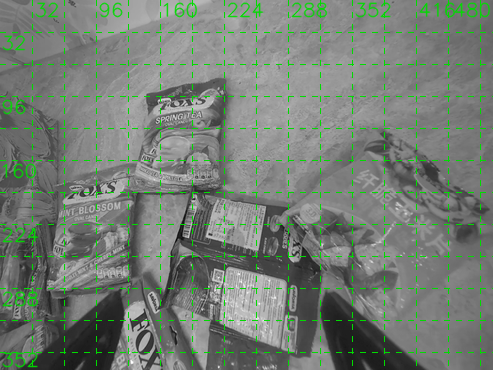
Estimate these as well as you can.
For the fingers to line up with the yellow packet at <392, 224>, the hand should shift 15.6 centimeters to the right.
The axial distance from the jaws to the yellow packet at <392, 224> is 9.0 centimeters.
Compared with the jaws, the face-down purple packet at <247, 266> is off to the right.
